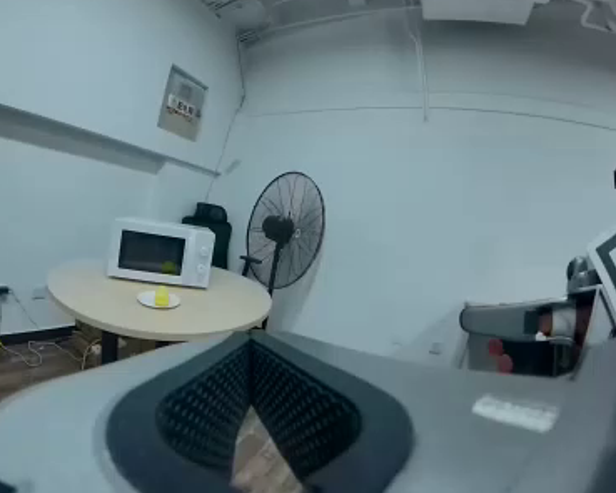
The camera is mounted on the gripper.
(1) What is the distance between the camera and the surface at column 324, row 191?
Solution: 2.07 m
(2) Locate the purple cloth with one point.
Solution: no purple cloth in view
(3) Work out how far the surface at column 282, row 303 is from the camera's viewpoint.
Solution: 2.21 m
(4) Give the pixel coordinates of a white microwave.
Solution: column 164, row 253
